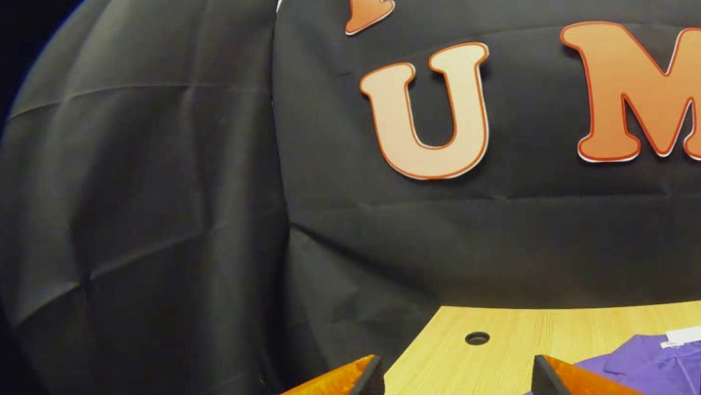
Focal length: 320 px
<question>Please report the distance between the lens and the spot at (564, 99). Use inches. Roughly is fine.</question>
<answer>19 in</answer>
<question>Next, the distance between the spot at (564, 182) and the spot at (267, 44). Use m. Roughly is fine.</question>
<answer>0.97 m</answer>
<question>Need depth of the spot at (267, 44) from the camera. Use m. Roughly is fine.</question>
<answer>0.88 m</answer>
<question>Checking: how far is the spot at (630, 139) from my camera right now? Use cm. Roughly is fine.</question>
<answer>41 cm</answer>
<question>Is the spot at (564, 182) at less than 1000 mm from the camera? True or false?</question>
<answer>true</answer>
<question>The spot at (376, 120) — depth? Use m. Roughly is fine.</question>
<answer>0.79 m</answer>
